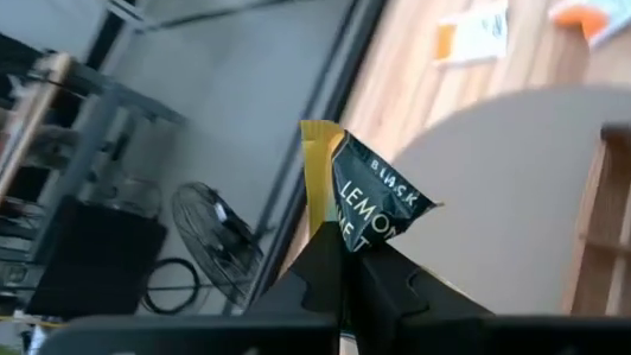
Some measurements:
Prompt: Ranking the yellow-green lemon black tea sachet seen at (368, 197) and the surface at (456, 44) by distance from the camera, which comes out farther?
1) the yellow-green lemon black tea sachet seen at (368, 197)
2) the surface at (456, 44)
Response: 2

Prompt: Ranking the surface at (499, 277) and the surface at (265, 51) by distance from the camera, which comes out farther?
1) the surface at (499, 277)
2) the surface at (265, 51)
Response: 2

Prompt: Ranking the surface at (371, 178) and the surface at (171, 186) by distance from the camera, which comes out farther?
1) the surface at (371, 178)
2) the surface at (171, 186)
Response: 2

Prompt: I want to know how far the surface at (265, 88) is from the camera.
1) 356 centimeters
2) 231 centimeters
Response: 2

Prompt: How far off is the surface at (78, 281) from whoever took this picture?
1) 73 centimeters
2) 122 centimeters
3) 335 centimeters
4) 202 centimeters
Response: 4

